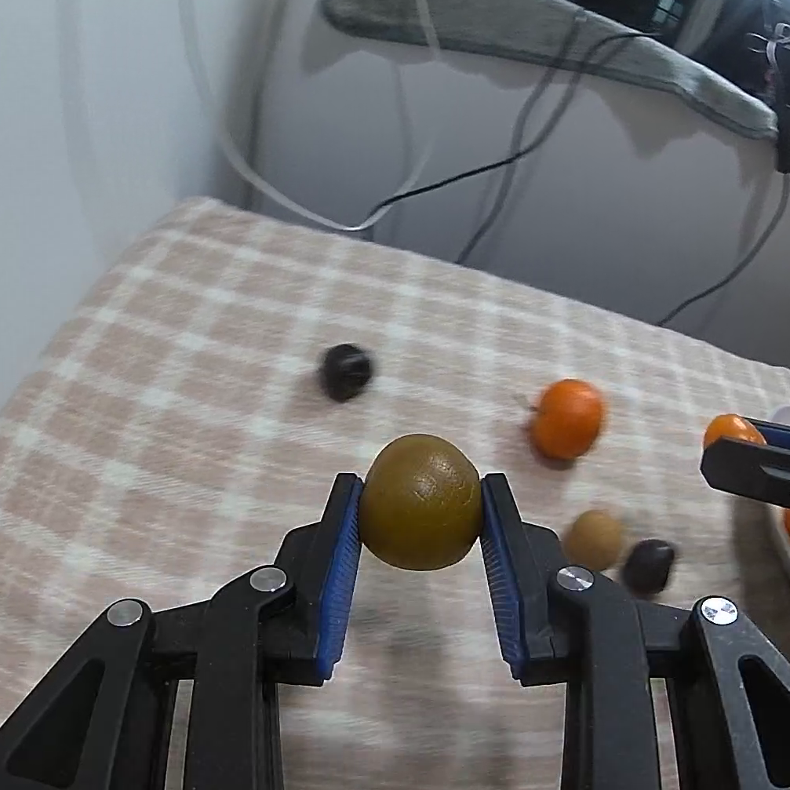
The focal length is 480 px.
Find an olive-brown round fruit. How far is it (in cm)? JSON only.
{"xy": [420, 501], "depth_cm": 10.3}
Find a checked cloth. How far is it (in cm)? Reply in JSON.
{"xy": [156, 408], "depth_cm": 18.4}
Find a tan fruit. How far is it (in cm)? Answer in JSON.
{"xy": [596, 536], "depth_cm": 17.7}
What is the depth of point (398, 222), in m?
0.471
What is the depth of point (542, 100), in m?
0.371
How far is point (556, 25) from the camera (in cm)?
31.4
